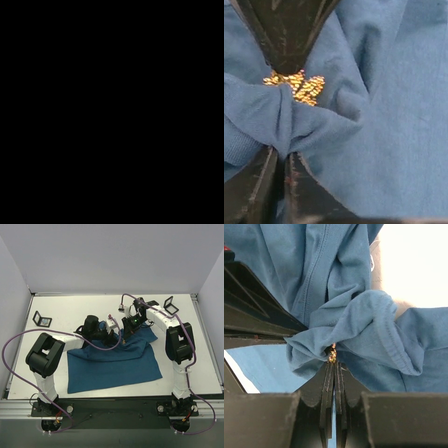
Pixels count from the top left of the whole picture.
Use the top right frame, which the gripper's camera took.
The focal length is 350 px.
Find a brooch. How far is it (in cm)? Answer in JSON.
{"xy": [296, 86], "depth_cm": 14.6}
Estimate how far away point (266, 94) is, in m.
0.134
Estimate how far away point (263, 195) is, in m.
0.092
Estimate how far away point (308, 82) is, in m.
0.151
